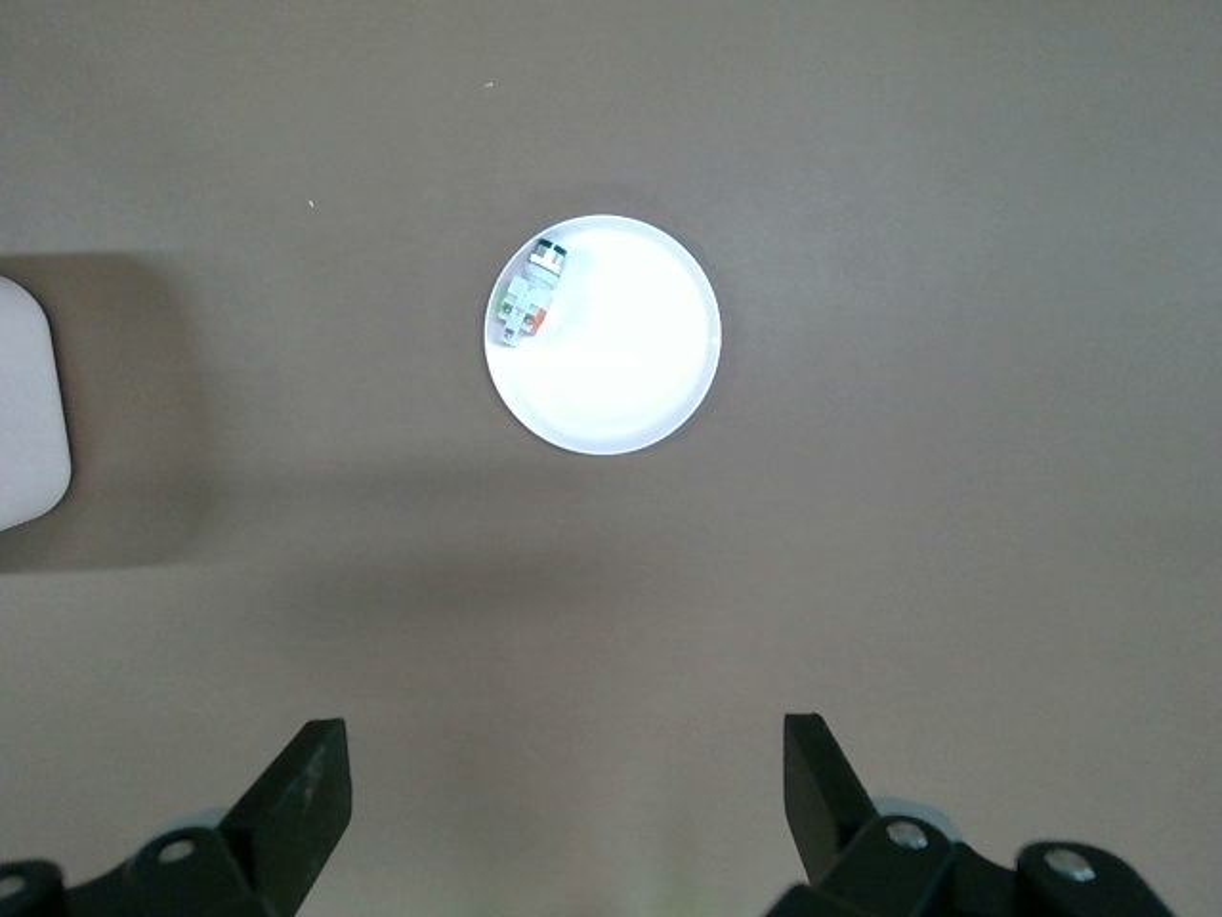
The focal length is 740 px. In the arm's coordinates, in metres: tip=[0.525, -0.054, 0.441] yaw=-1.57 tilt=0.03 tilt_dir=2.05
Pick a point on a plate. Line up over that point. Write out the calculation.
Plate: at (613, 373)
Spot straight below the gripper: (612, 463)
Error right in the picture ≈ 0.002 m
Error up in the picture ≈ 0.074 m
Picture right, in the arm's axes = (cos(yaw), sin(yaw)) = (cos(-1.57), sin(-1.57)) = (0.001, -1.000)
Picture up, in the arm's axes = (-sin(yaw), cos(yaw)) = (1.000, 0.001)
Move = error right * picture right + error up * picture up = 0.002 * (0.001, -1.000) + 0.074 * (1.000, 0.001) = (0.074, -0.002) m
New position = tip + move = (0.525, -0.054) + (0.074, -0.002) = (0.599, -0.056) m
Length of the move = sqrt(0.074^2 + (-0.002)^2) = 0.074 m
Lined up to begin with (within 0.02 m)? 0.074 >= 0.02, so no
